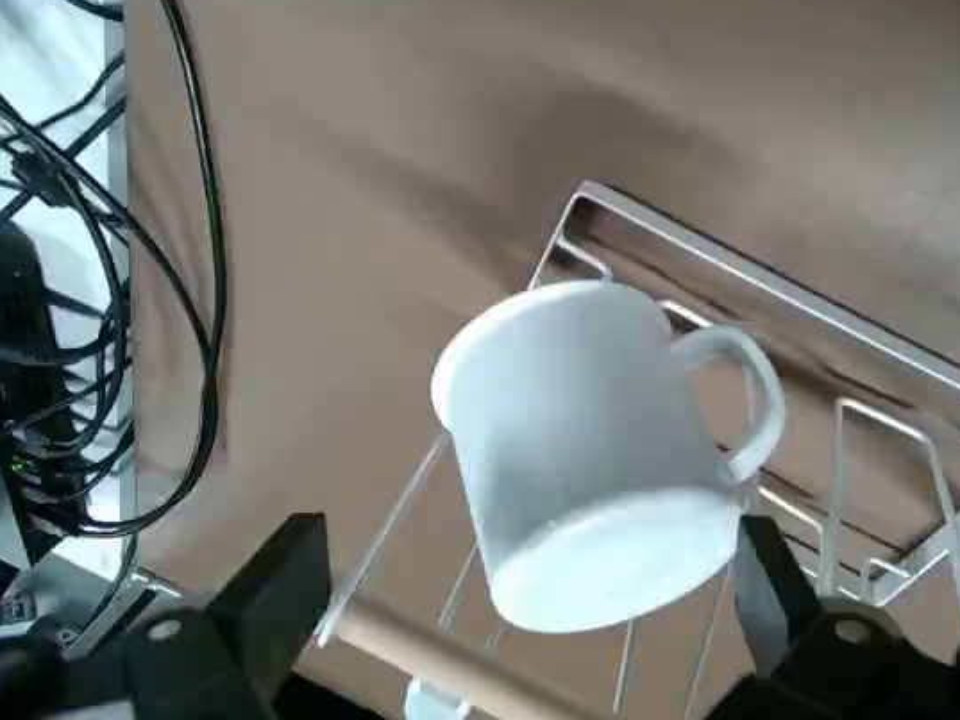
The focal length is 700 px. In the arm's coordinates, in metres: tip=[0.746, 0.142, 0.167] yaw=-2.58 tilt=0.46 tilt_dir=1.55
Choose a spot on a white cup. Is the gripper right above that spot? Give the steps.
White cup: at (597, 461)
Spot straight below the gripper: (536, 525)
Error right in the picture ~ 0.011 m
Error up in the picture ~ 0.011 m
Picture right, in the arm's axes = (cos(yaw), sin(yaw)) = (cos(-2.58), sin(-2.58)) = (-0.846, -0.533)
Picture up, in the arm's axes = (-sin(yaw), cos(yaw)) = (0.533, -0.846)
Move = error right * picture right + error up * picture up = 0.011 * (-0.846, -0.533) + 0.011 * (0.533, -0.846) = (-0.003, -0.015) m
New position = tip + move = (0.746, 0.142) + (-0.003, -0.015) = (0.743, 0.127) m
Length of the move = sqrt((-0.003)**2 + (-0.015)**2) = 0.015 m
Lined up (within 0.02 m)? 0.015 < 0.02, so yes
